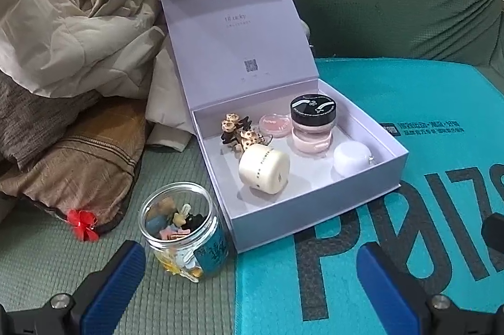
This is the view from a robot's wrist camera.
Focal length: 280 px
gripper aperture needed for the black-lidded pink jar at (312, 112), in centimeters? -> about 6.0 centimetres
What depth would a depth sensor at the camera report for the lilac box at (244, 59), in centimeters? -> about 43.7 centimetres
